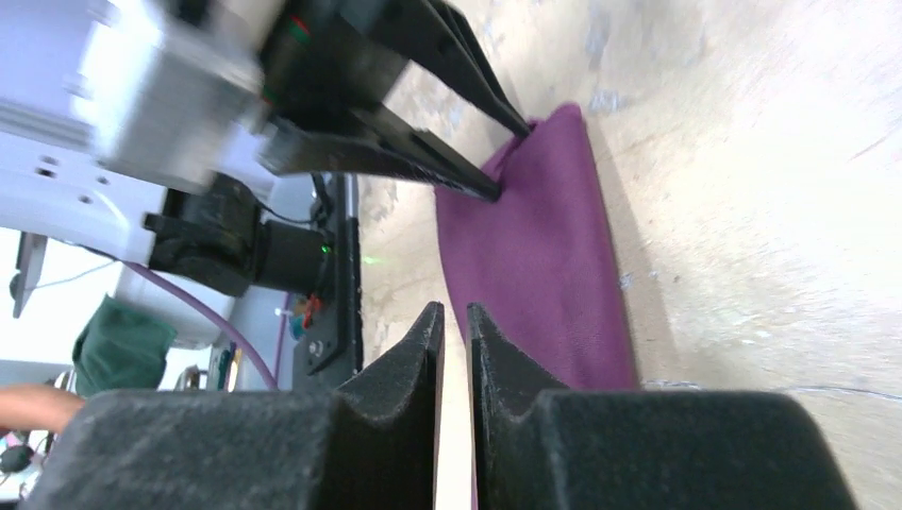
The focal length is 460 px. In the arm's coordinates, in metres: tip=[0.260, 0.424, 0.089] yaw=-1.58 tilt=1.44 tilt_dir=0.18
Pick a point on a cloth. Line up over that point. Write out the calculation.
Cloth: pixel (524, 244)
Where the gripper would land: (582, 341)
Offset right in the picture ≈ -0.025 m
Offset up in the picture ≈ 0.053 m
Picture right, in the arm's axes = (cos(yaw), sin(yaw)) = (cos(-1.58), sin(-1.58)) = (-0.009, -1.000)
Picture up, in the arm's axes = (-sin(yaw), cos(yaw)) = (1.000, -0.009)
Move = offset right * picture right + offset up * picture up = -0.025 * (-0.009, -1.000) + 0.053 * (1.000, -0.009) = (0.053, 0.025) m
Goal = tip + move = (0.260, 0.424) + (0.053, 0.025) = (0.313, 0.449) m
Length of the move = sqrt(0.053^2 + 0.025^2) = 0.059 m
Already lined up (within 0.02 m)? 0.059 >= 0.02, so no
